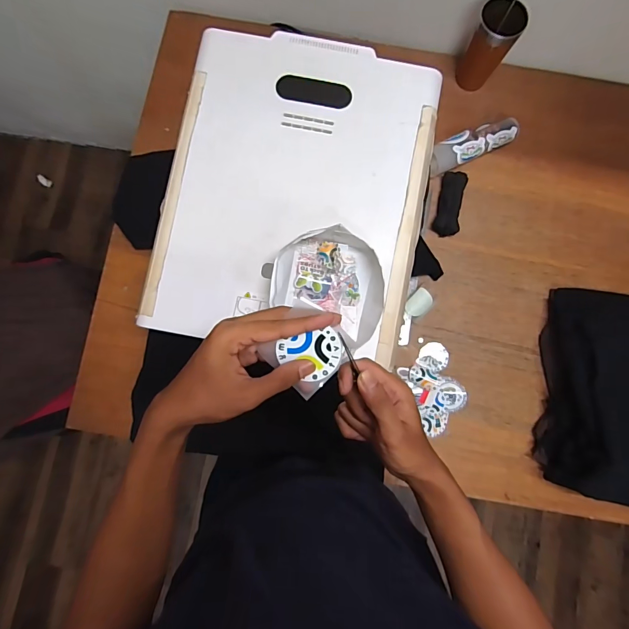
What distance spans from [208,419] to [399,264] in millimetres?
387

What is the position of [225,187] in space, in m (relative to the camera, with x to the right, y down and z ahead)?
(-0.140, -0.199, 0.589)

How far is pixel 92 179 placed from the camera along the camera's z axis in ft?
5.292

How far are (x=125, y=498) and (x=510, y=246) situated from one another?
2.526 ft

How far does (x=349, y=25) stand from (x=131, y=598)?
131.9 cm

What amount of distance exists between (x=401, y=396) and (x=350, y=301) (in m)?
0.232

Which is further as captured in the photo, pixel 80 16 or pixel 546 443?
pixel 80 16

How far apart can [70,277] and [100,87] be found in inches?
39.96

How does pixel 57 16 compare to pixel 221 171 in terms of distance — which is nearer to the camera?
pixel 221 171

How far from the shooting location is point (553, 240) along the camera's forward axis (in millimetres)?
760

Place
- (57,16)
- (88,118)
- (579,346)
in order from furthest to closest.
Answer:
1. (88,118)
2. (57,16)
3. (579,346)

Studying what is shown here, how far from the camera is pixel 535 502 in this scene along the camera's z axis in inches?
28.06

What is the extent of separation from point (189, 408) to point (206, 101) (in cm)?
51.7

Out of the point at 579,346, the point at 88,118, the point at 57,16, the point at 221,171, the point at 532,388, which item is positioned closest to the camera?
the point at 221,171

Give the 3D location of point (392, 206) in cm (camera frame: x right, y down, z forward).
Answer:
(12.3, -17.0, 59.1)

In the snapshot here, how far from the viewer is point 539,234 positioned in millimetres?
765

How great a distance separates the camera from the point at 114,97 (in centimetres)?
159.6

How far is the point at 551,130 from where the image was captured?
80.7 cm

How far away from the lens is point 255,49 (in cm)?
60.6

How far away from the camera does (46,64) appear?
1.438 m

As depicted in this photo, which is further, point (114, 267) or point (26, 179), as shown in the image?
point (26, 179)

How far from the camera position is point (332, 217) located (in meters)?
0.591

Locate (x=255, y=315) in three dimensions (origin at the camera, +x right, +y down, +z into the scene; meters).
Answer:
(-0.052, 0.001, 0.330)
